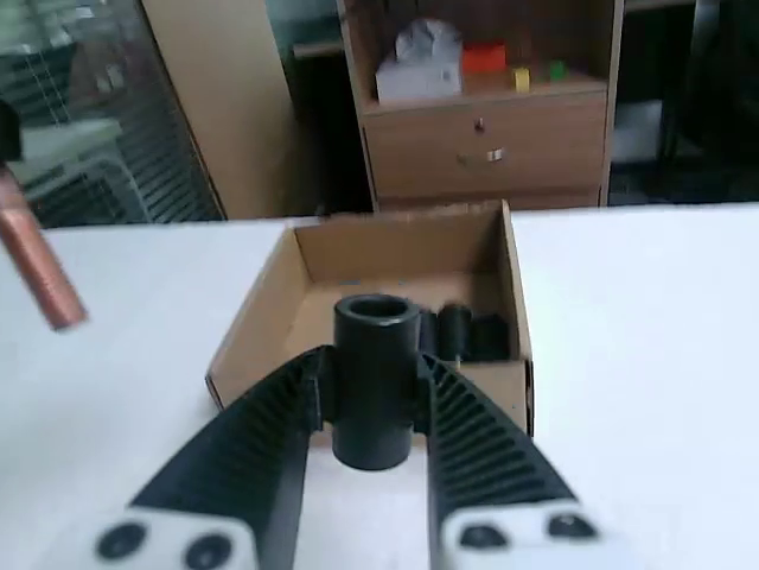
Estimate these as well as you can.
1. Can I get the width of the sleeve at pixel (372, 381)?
Around 19 millimetres
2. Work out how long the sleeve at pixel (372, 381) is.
Around 43 millimetres
